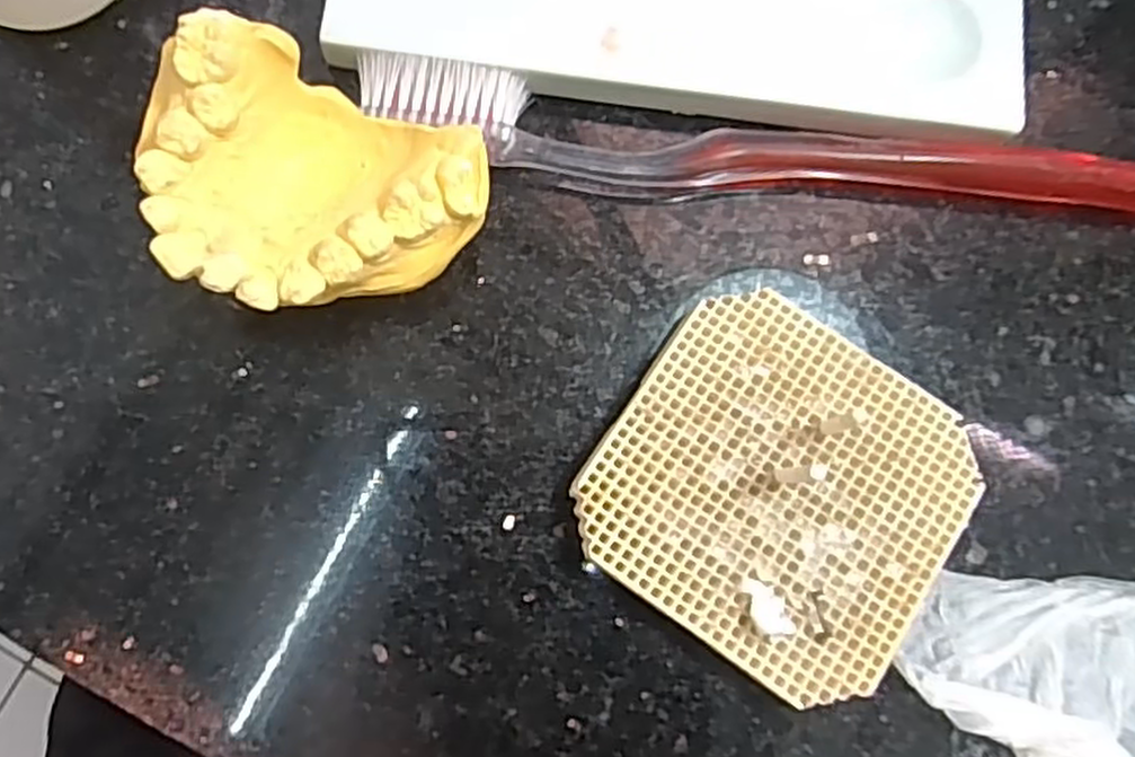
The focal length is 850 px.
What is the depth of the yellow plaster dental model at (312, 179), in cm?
16.9
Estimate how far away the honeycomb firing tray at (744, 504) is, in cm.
17.1
